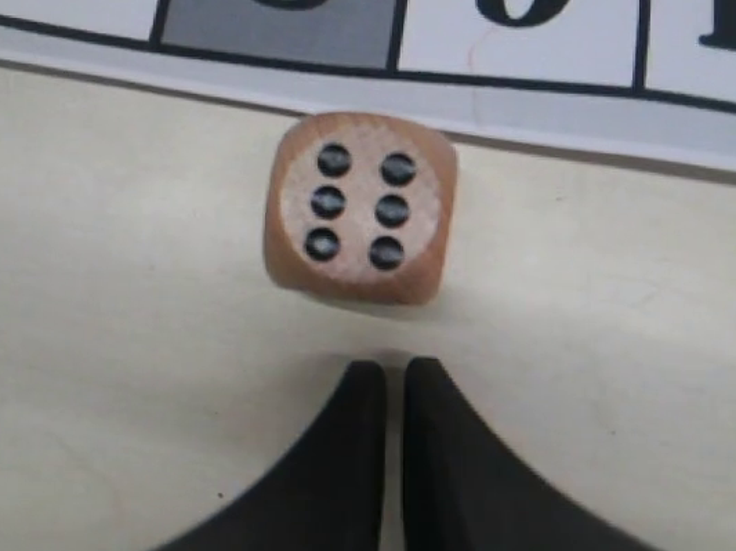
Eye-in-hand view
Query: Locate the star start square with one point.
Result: I can't tell, because I don't see any star start square.
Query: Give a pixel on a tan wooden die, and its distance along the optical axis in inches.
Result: [356, 214], 4 inches
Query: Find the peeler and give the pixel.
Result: No peeler in view, so I can't say.
